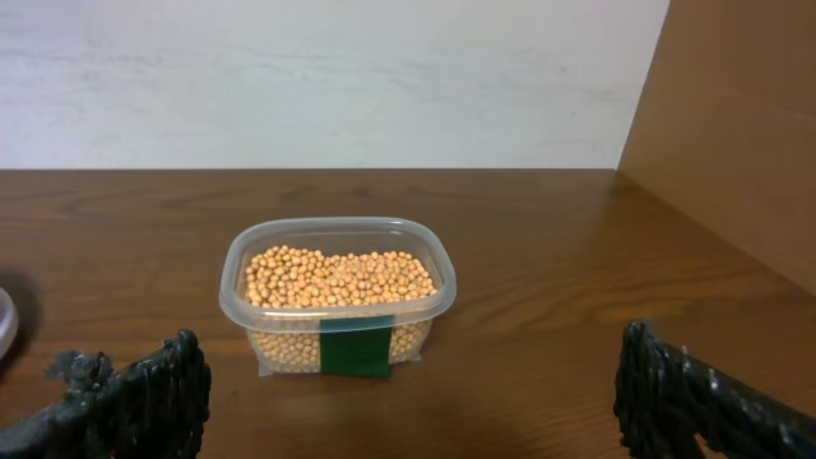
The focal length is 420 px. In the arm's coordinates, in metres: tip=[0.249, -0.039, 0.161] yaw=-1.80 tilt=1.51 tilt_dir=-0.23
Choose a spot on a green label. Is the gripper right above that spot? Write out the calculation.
Green label: at (352, 349)
Spot straight below the gripper: below the image
Gap right in the image ≈ -0.027 m
Gap up in the image ≈ 0.135 m
Image right, in the arm's axes = (cos(yaw), sin(yaw)) = (cos(-1.80), sin(-1.80)) = (-0.227, -0.974)
Image up, in the arm's axes = (-sin(yaw), cos(yaw)) = (0.974, -0.227)
Move = gap right * image right + gap up * image up = -0.027 * (-0.227, -0.974) + 0.135 * (0.974, -0.227) = (0.138, -0.004) m
New position = tip + move = (0.249, -0.039) + (0.138, -0.004) = (0.387, -0.043) m
Length of the move = sqrt(0.138^2 + (-0.004)^2) = 0.138 m
Lined up (within 0.02 m)? 0.138 >= 0.02, so no
